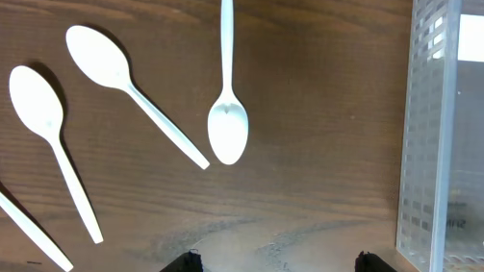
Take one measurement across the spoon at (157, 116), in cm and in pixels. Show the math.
Physical span: about 17.5 cm
Endpoints: (69, 28), (207, 166)
Span in the image = sqrt((207 - 69)^2 + (166 - 28)^2) = 195 px
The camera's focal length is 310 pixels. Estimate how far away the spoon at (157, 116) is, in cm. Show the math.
Distance from the camera = focal length * physical span / span in the image = 310 * 17.5 / 195 = 27.8 cm
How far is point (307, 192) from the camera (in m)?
0.298
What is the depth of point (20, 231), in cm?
28.4
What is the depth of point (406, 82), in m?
0.302
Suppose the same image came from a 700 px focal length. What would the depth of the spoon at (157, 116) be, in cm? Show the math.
Distance from the camera = focal length * physical span / span in the image = 700 * 17.5 / 195 = 62.8 cm
